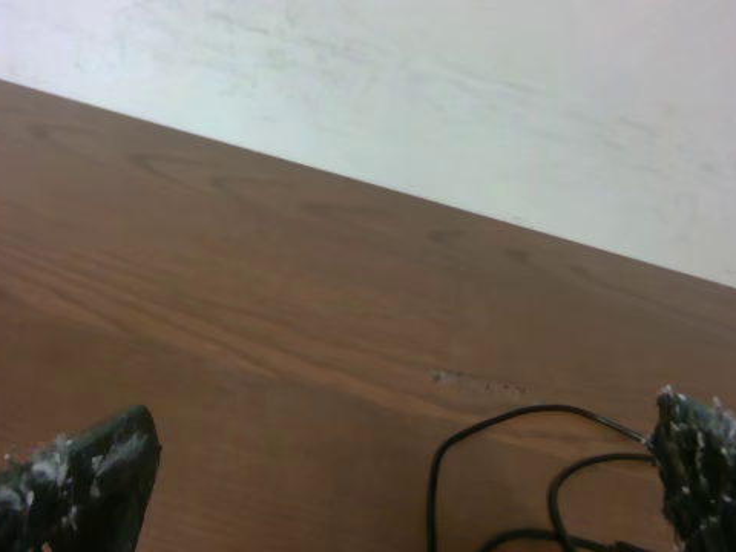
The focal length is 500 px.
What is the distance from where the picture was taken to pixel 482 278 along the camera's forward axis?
489 mm

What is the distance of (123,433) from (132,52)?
0.62 m

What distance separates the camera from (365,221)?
53.6cm

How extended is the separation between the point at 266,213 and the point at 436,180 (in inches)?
8.52

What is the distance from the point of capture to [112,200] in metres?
0.46

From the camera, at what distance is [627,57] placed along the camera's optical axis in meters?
0.50

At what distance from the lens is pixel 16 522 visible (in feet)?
0.21

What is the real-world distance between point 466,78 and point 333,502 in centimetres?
45.4

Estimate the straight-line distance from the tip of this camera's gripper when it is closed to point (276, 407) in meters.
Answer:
0.22

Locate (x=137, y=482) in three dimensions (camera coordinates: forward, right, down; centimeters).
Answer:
(9.0, -4.1, 3.6)

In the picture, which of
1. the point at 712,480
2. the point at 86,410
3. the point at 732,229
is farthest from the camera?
the point at 732,229

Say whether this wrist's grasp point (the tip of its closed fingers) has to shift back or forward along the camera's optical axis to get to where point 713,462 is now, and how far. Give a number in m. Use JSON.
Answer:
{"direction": "back", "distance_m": 0.020}

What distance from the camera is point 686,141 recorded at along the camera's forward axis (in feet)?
1.74

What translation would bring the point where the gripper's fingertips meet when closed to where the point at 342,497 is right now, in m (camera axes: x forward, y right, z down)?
(0.169, -0.018, 0.083)

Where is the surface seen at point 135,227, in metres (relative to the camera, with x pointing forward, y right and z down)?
(0.432, -0.197, -0.041)

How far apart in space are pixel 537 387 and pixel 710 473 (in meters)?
0.31

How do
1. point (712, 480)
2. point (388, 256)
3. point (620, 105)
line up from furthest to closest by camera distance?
point (620, 105), point (388, 256), point (712, 480)

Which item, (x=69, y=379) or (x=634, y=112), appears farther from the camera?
(x=634, y=112)

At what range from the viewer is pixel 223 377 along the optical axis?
1.041 ft

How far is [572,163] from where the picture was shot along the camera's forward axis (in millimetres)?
563

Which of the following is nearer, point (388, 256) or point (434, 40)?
point (388, 256)

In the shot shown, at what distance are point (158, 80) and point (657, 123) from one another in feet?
1.88

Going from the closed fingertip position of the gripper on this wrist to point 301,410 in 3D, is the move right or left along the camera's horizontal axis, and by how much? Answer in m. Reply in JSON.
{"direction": "left", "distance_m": 0.045}

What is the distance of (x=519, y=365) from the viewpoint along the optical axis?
0.39 m

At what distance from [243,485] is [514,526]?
14.8 cm

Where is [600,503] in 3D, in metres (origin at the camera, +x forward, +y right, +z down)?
(0.292, 0.140, 0.138)

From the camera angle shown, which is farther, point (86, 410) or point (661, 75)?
point (661, 75)
